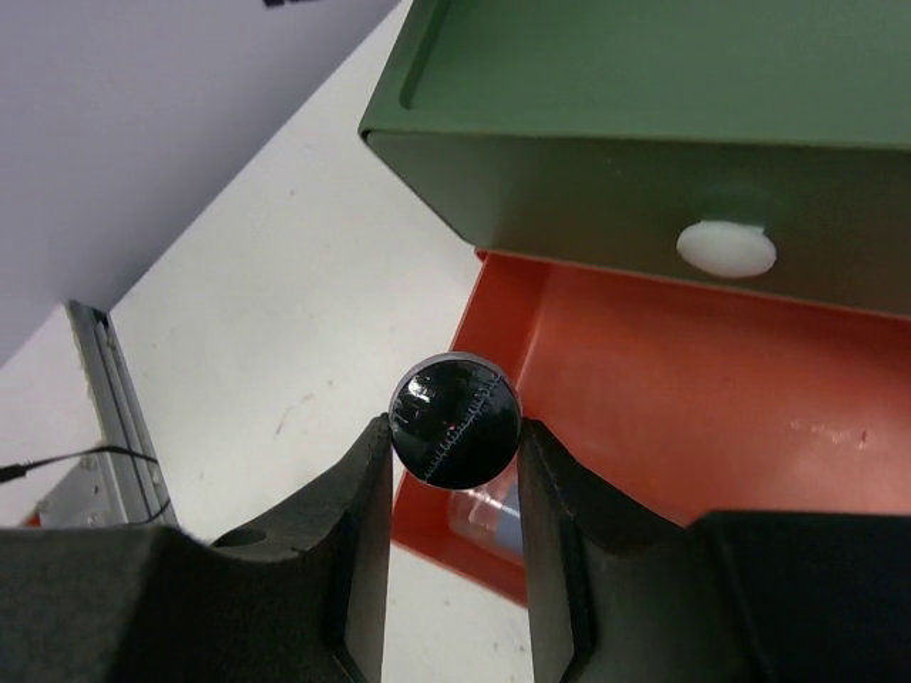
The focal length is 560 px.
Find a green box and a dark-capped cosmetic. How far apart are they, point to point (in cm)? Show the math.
Green box: at (641, 86), depth ≈ 11.6 cm
Dark-capped cosmetic: at (456, 410), depth ≈ 12.8 cm
Difference in the image plane ≈ 7.9 cm
Depth difference = 12.8 − 11.6 = 1.2 cm
Distance = √(difference in the image plane² + depth difference²) = √(7.9² + 1.2²) = 8.0 cm
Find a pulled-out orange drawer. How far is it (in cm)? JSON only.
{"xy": [683, 413], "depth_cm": 22.2}
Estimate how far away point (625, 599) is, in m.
0.051
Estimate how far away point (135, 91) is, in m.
0.492
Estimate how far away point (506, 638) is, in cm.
30.0
